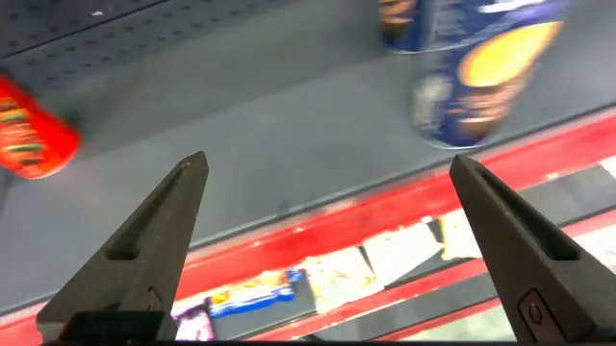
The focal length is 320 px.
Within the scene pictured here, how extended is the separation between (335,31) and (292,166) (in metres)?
0.20

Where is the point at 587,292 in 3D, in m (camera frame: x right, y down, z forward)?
(0.063, 0.025, 0.071)

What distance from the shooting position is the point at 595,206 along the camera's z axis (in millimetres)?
615

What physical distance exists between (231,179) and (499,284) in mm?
231

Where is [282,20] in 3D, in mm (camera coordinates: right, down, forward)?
(-33, -209, 414)

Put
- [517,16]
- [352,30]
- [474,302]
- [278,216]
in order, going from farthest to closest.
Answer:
[474,302], [352,30], [278,216], [517,16]

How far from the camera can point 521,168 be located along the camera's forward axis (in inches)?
10.39

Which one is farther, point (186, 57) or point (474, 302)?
point (474, 302)

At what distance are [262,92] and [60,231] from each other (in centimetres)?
23.7

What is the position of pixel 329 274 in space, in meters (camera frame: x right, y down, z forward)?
(0.043, 0.184, 0.613)

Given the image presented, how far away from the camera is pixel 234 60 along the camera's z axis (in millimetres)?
387

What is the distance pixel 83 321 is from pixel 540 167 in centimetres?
31.8

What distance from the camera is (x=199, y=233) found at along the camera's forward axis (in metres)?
0.26

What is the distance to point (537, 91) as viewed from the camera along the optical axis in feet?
0.88

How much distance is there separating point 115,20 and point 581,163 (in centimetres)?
51.4

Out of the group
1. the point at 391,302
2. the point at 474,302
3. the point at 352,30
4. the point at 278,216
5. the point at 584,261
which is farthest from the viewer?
the point at 474,302

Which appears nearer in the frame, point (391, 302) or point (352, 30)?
point (352, 30)

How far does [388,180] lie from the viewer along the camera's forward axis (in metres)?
0.25

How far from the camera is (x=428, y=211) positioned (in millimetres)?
270

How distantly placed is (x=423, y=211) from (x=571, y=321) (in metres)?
0.20

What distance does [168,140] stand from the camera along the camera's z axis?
333 mm

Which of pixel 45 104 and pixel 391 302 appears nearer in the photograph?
pixel 45 104

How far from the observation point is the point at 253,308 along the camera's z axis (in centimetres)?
62.3
